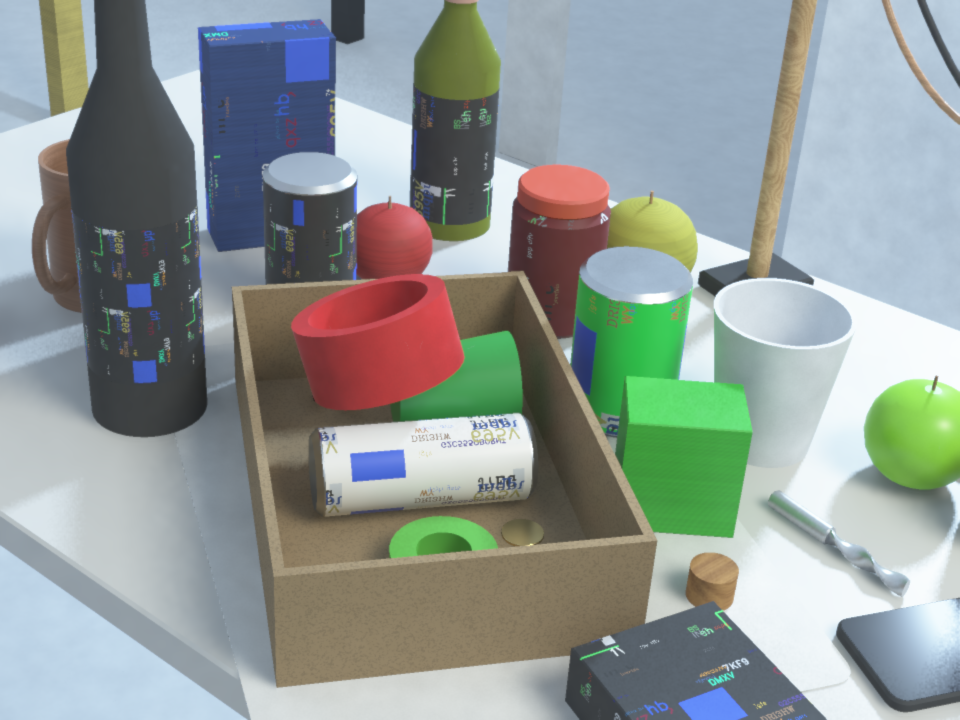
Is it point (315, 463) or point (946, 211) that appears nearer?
point (315, 463)

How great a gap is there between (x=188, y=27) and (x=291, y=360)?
3.250 m

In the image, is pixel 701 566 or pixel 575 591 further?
pixel 701 566

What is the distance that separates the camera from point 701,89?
3.860 metres

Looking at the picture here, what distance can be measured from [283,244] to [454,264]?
194mm

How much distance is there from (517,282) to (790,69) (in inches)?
10.30

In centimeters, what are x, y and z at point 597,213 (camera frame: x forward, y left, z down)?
(104.2, -8.3, -10.4)

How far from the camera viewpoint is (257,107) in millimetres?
1125

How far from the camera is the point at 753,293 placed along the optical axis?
97.5cm

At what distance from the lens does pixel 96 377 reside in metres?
0.940

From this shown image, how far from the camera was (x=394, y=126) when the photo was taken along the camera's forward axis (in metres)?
1.418

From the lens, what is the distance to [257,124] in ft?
3.714

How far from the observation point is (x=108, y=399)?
3.091 feet

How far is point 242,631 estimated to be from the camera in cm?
80.1

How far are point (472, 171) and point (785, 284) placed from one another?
31.6 cm

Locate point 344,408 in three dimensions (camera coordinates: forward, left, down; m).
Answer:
(0.875, 0.081, 0.029)

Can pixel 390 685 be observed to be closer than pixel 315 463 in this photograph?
Yes
